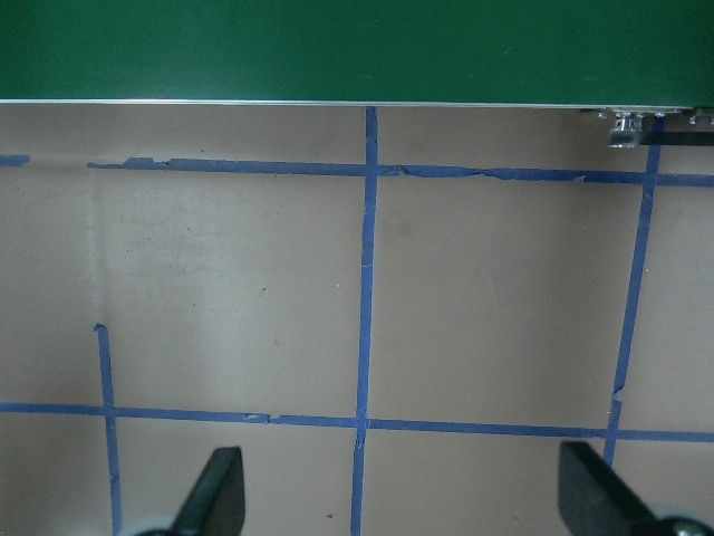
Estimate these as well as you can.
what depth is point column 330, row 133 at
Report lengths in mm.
about 443 millimetres
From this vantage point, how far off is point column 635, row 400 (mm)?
about 486 millimetres
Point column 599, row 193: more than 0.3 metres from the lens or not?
yep
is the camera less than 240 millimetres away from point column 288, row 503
nope
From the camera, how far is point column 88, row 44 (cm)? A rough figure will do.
about 37 centimetres
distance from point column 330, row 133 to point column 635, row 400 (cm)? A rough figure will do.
about 37 centimetres
